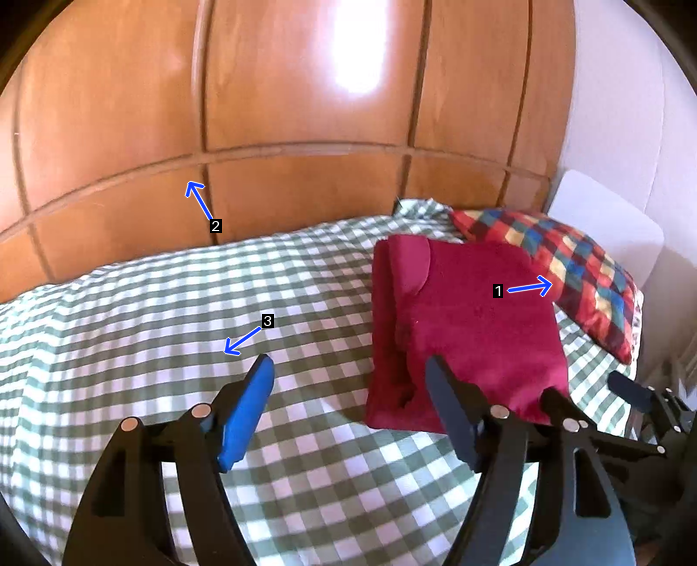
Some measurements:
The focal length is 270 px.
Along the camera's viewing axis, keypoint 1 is 0.34 m out.
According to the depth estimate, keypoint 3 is 0.24 m from the camera.
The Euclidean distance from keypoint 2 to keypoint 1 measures 0.61 m.
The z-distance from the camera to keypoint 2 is 0.36 m.
